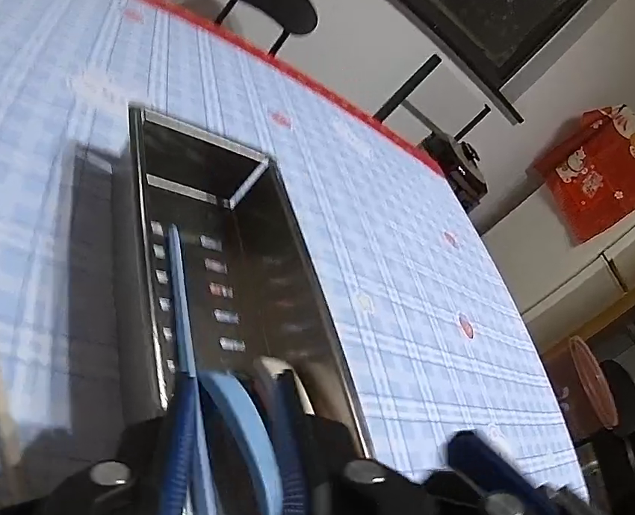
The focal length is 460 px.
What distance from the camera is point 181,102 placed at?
332 millimetres

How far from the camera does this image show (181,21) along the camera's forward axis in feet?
1.48

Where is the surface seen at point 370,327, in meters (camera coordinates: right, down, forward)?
(0.037, 0.047, 0.314)

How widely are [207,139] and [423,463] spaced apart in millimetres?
232

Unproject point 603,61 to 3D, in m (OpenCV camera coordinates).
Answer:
(1.244, -0.811, 1.536)

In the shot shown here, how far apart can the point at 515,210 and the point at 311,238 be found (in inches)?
71.52

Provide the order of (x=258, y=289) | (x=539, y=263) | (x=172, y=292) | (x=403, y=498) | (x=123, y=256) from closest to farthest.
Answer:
(x=403, y=498), (x=123, y=256), (x=172, y=292), (x=258, y=289), (x=539, y=263)

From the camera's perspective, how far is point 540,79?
5.237 feet

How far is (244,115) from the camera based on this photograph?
0.39m

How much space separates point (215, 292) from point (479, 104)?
165.3cm

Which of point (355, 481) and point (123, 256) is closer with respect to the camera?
point (355, 481)

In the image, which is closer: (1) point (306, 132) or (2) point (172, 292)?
(2) point (172, 292)

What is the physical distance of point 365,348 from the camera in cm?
29.5

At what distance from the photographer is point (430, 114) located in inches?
63.18

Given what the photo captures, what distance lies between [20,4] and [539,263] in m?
1.88

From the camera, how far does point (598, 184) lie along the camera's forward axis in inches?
62.97

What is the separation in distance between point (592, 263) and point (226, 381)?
1.77 m

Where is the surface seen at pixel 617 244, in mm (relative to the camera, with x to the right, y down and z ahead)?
(1164, -60, 1495)

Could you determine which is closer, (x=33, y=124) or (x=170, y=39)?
(x=33, y=124)

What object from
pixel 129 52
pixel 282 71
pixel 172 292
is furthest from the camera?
pixel 282 71

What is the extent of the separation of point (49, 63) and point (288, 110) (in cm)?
26.0

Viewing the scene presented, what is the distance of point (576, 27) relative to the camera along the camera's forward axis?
147.6 centimetres

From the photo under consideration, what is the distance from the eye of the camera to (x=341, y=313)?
0.981ft
